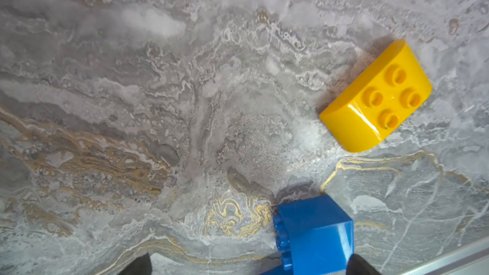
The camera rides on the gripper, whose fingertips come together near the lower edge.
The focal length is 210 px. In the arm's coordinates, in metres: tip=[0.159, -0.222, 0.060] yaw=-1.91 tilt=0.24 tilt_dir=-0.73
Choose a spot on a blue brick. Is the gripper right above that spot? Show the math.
Blue brick: at (316, 238)
Spot straight below the gripper: (239, 205)
Error right in the picture: about 0.043 m
Error up in the picture: about -0.005 m
Picture right, in the arm's axes = (cos(yaw), sin(yaw)) = (cos(-1.91), sin(-1.91)) = (-0.333, -0.943)
Picture up, in the arm's axes = (-sin(yaw), cos(yaw)) = (0.943, -0.333)
Move = error right * picture right + error up * picture up = 0.043 * (-0.333, -0.943) + (-0.005) * (0.943, -0.333) = (-0.019, -0.039) m
New position = tip + move = (0.159, -0.222) + (-0.019, -0.039) = (0.140, -0.261) m
Length of the move = sqrt((-0.019)^2 + (-0.039)^2) = 0.043 m
Lined up (within 0.02 m)? 0.043 >= 0.02, so no
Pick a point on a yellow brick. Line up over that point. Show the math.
Yellow brick: at (377, 98)
Spot straight below the gripper: (239, 205)
Error right in the picture: about 0.077 m
Error up in the picture: about 0.070 m
Picture right, in the arm's axes = (cos(yaw), sin(yaw)) = (cos(-1.91), sin(-1.91)) = (-0.333, -0.943)
Picture up, in the arm's axes = (-sin(yaw), cos(yaw)) = (0.943, -0.333)
Move = error right * picture right + error up * picture up = 0.077 * (-0.333, -0.943) + 0.070 * (0.943, -0.333) = (0.040, -0.096) m
New position = tip + move = (0.159, -0.222) + (0.040, -0.096) = (0.199, -0.318) m
Length of the move = sqrt(0.040^2 + (-0.096)^2) = 0.104 m
Lined up before the move (within 0.02 m)? 0.104 >= 0.02, so no
